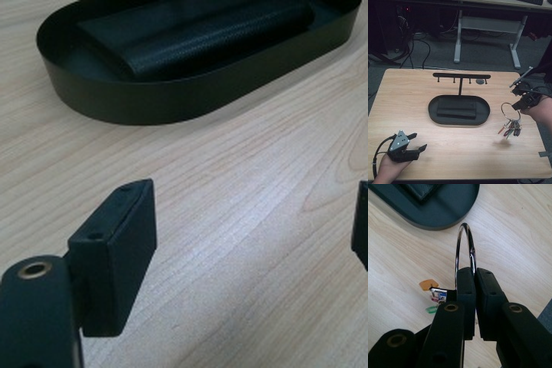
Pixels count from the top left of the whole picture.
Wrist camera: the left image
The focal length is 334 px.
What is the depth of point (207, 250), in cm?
15.7
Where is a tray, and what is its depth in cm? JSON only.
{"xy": [129, 98], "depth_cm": 20.1}
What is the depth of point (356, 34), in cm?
32.1
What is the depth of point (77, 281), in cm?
6.7
